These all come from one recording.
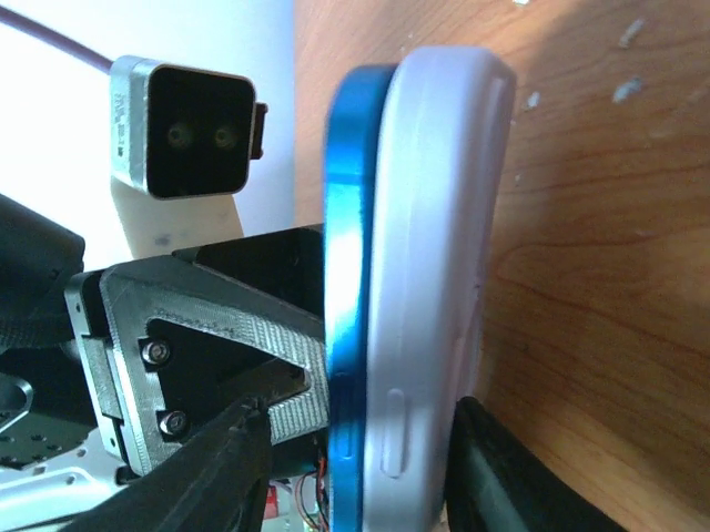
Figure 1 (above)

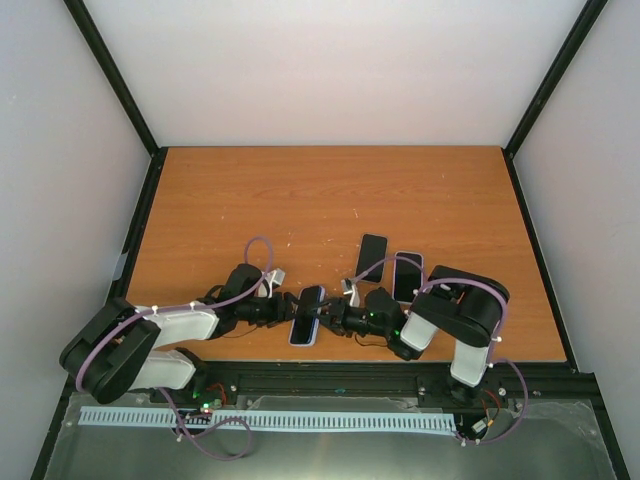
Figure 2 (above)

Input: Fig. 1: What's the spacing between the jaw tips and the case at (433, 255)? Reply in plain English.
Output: 1.9 inches in a straight line.
